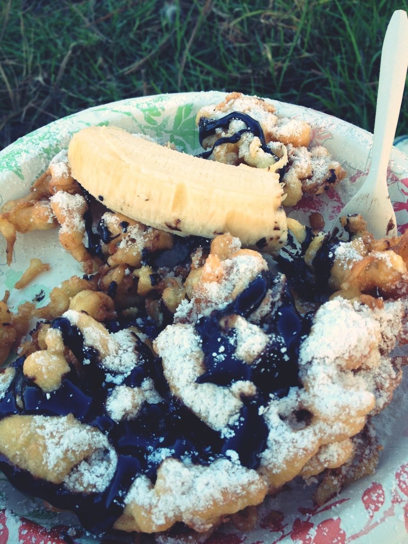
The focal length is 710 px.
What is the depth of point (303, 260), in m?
0.285
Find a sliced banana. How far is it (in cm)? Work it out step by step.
Position in the image: (179, 188)
Opposite edges: (68, 153), (285, 223)
Size in pixels = √((285 - 68)² + (223 - 153)²) = 228 px
Real size ≈ 9.0 cm
Depth = focal length × real size / size in pixels = 710 × 9.0 / 228 = 28.0 cm
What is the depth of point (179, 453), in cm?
23.6
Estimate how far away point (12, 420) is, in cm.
24.1
